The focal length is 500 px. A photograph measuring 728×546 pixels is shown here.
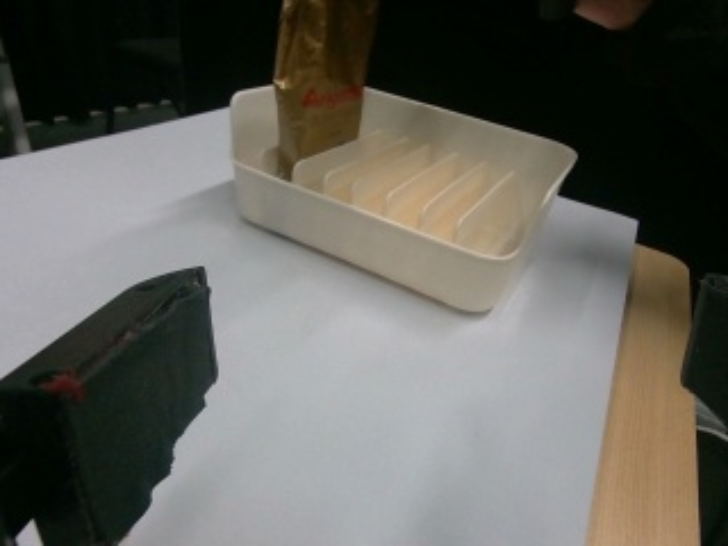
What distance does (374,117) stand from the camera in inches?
17.07

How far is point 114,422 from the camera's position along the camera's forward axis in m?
0.07

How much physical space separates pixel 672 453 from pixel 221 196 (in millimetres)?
376

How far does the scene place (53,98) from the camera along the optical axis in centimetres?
219.9

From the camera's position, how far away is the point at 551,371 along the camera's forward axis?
288 mm

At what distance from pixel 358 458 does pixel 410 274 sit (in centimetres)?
13.6

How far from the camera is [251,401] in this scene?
24.5cm

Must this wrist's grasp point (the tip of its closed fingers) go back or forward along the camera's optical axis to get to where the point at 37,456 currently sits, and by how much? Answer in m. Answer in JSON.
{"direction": "back", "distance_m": 0.054}

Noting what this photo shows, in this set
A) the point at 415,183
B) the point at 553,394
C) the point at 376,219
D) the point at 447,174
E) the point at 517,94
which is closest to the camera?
the point at 553,394

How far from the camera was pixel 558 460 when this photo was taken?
23.3 centimetres

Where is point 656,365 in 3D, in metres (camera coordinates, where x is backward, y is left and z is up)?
(-0.336, -0.209, -0.066)

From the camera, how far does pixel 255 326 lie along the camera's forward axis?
293mm

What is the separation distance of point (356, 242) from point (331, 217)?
0.02 meters

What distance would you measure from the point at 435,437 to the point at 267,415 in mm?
82

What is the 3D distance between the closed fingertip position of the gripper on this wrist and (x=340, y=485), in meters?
0.13

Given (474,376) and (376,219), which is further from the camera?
(376,219)

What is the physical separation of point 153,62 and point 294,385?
1667mm

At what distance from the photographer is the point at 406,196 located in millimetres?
337

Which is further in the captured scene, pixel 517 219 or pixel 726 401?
pixel 517 219

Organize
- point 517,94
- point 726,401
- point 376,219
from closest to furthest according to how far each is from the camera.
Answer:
point 726,401, point 376,219, point 517,94

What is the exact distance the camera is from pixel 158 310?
75 mm

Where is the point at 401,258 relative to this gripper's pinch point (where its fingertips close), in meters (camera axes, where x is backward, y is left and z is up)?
(-0.210, -0.006, 0.017)

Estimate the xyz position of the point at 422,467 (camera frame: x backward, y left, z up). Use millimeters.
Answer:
(-223, -27, -89)

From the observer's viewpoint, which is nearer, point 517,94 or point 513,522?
point 513,522

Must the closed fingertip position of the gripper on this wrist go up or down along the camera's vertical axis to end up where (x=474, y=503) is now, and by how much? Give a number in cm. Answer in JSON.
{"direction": "down", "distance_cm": 9.3}

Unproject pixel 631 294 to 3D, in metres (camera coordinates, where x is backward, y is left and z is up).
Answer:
(-0.412, -0.233, -0.019)

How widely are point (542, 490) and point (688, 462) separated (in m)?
0.11
